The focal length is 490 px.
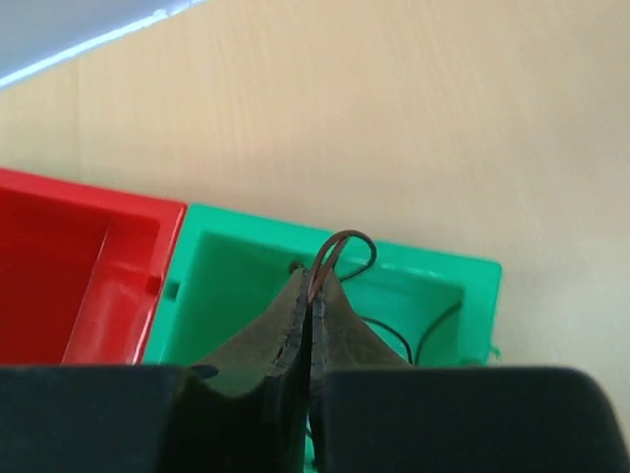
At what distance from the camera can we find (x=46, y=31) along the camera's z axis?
347 mm

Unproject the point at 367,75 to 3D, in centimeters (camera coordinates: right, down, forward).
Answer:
(3.0, -9.2, 27.5)

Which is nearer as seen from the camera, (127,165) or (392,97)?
(392,97)

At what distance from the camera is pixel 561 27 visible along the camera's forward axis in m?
0.244

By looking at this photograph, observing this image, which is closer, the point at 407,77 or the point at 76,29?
the point at 407,77

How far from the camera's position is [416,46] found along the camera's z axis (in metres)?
0.269

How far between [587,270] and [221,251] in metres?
0.161

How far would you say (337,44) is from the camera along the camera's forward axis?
11.32 inches

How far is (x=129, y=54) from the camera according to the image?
0.344 meters

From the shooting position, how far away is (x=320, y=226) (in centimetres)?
26.2

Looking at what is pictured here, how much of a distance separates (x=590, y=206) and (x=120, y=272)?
0.255 meters

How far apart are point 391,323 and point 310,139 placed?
11.3 cm

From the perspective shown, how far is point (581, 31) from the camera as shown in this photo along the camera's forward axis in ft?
0.787

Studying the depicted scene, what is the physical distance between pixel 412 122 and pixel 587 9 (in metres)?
0.106

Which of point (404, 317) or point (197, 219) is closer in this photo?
point (197, 219)

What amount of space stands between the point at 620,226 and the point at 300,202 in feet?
0.512

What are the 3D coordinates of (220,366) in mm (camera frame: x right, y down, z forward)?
(-15, 20, 78)

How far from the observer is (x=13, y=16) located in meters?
0.330

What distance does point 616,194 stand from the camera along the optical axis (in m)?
0.217

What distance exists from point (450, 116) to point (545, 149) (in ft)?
0.164

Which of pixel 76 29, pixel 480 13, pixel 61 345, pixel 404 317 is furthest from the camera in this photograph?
pixel 76 29

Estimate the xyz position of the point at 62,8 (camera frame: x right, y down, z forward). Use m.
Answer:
(-0.172, -0.155, 0.330)

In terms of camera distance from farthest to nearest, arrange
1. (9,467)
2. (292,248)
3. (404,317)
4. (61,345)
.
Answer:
(61,345) > (404,317) > (292,248) > (9,467)
